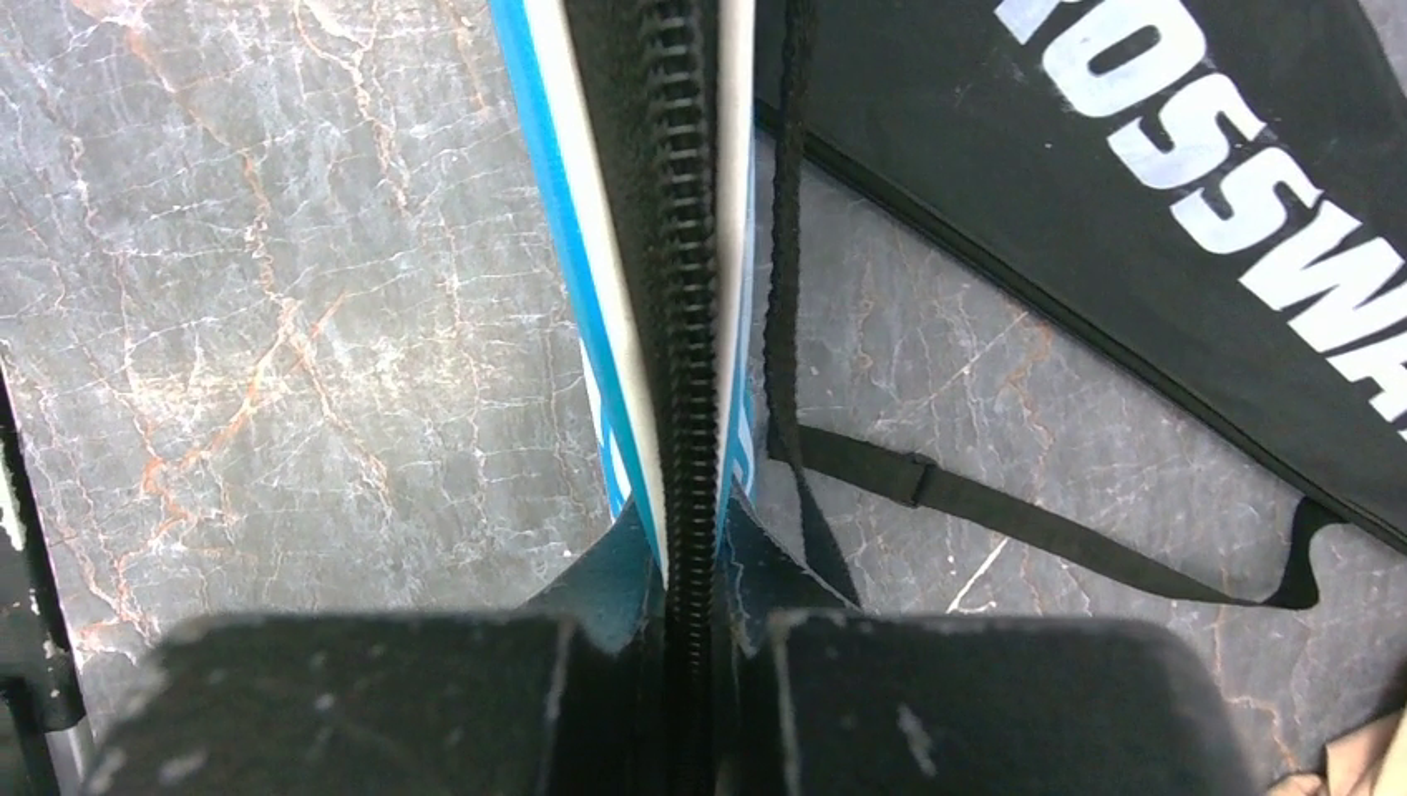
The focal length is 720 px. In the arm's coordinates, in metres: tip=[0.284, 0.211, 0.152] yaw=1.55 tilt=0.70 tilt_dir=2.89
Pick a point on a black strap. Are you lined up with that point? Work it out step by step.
Black strap: at (891, 473)
Going straight down, the gripper lands at: (630, 367)
Error right in the image ≈ 0.113 m
Error up in the image ≈ -0.051 m
Image right, in the arm's axes = (cos(yaw), sin(yaw)) = (cos(1.55), sin(1.55)) = (0.021, 1.000)
Image up, in the arm's axes = (-sin(yaw), cos(yaw)) = (-1.000, 0.021)
Move = error right × image right + error up × image up = 0.113 × (0.021, 1.000) + (-0.051) × (-1.000, 0.021) = (0.053, 0.112) m
Target = tip + move = (0.284, 0.211) + (0.053, 0.112) = (0.337, 0.323) m
Distance to move = √(0.053² + 0.112²) = 0.124 m
Lined up (within 0.02 m)? 0.124 ≥ 0.02, so no
